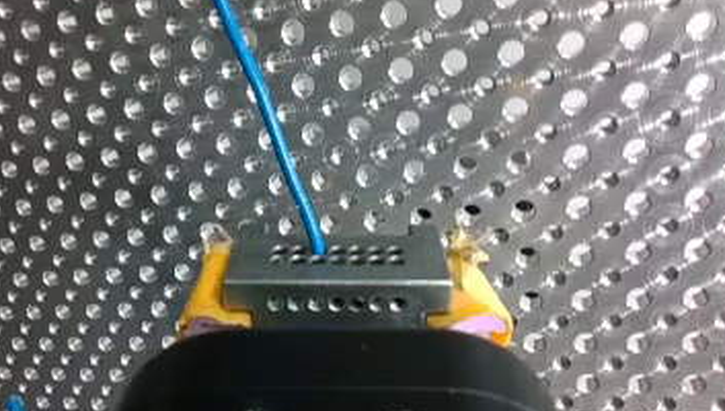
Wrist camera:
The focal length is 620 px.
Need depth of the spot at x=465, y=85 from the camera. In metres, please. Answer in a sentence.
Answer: The camera sees the spot at x=465, y=85 at a depth of 0.229 m.
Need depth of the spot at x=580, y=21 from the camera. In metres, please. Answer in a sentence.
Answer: The camera sees the spot at x=580, y=21 at a depth of 0.214 m.
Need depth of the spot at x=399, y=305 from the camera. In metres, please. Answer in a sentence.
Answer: The camera sees the spot at x=399, y=305 at a depth of 0.113 m.
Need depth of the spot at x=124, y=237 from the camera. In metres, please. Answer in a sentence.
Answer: The camera sees the spot at x=124, y=237 at a depth of 0.289 m.
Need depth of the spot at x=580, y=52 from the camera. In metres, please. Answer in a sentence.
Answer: The camera sees the spot at x=580, y=52 at a depth of 0.216 m.
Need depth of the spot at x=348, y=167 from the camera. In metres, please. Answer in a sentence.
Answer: The camera sees the spot at x=348, y=167 at a depth of 0.251 m.
